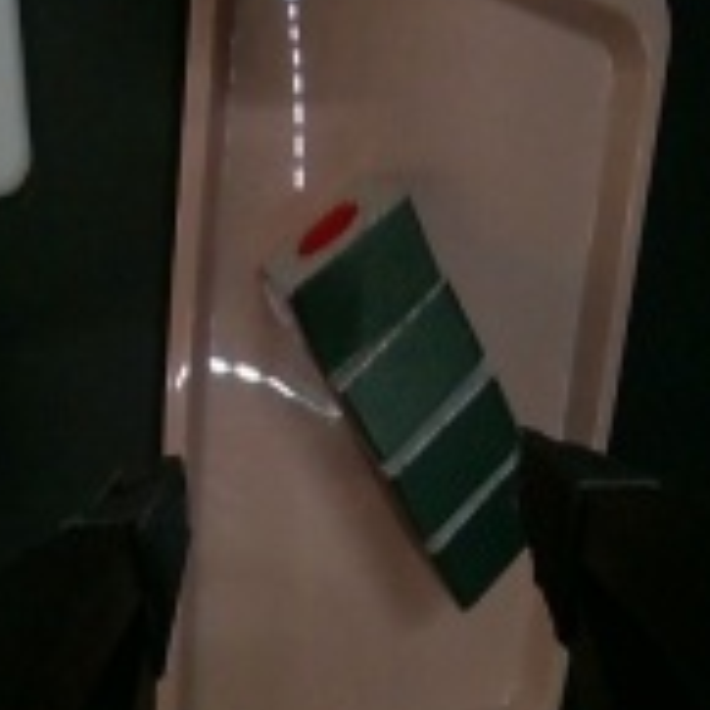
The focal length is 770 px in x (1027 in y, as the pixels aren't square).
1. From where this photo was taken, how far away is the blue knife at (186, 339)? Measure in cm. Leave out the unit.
not in frame
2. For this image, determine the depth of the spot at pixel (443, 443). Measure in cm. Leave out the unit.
22.9
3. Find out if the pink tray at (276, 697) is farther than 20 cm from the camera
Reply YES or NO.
YES
